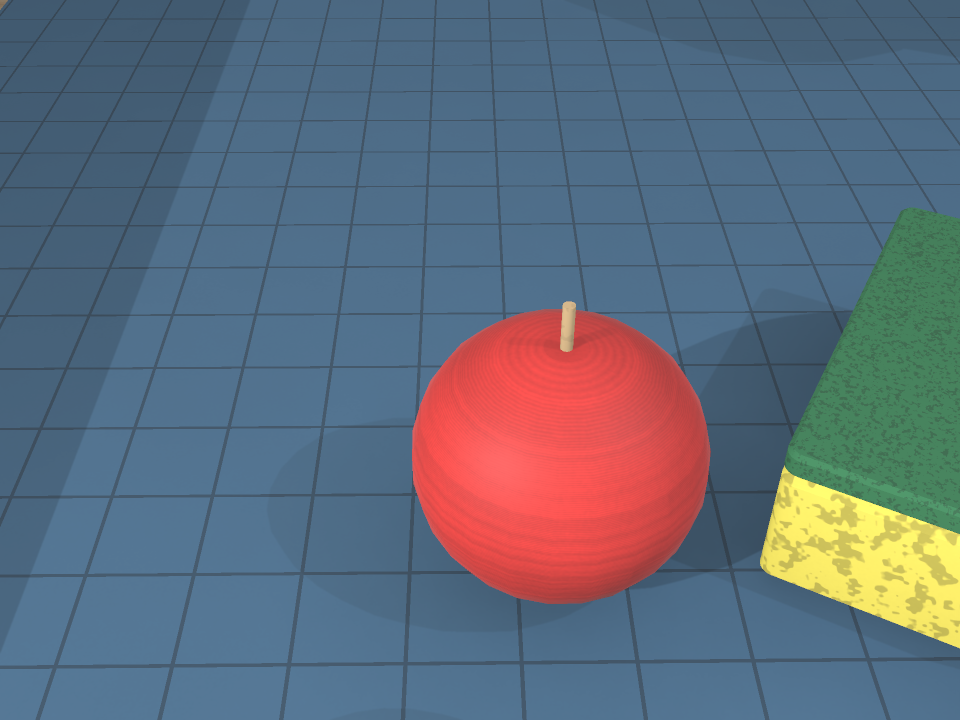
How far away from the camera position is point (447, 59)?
44.8 centimetres

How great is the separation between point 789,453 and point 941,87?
270mm

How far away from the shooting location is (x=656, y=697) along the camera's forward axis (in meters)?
0.22

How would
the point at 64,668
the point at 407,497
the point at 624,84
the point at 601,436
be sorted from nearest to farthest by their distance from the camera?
the point at 601,436
the point at 64,668
the point at 407,497
the point at 624,84

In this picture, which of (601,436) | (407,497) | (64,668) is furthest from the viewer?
(407,497)

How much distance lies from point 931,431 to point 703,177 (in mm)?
170

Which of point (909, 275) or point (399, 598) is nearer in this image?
point (399, 598)

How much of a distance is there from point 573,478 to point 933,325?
0.10 m

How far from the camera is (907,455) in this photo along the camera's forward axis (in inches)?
8.61

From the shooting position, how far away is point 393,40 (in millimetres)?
462

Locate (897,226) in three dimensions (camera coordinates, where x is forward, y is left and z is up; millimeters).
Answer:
(283, -107, 34)

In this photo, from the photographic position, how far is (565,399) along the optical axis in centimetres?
20.5

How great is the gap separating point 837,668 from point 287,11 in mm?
372

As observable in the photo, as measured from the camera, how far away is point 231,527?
0.830 feet

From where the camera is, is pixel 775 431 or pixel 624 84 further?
pixel 624 84

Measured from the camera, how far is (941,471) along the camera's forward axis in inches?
8.48

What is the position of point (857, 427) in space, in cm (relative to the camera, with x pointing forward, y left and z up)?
(22.5, -7.7, -1.4)

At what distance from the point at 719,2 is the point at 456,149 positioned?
17.8 centimetres

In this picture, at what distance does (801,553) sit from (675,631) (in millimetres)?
31

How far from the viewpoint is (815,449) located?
22.0 centimetres

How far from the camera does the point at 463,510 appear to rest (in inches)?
8.26

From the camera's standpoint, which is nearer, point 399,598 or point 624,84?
point 399,598

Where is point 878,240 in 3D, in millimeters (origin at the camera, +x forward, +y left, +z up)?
(346, -124, 37)
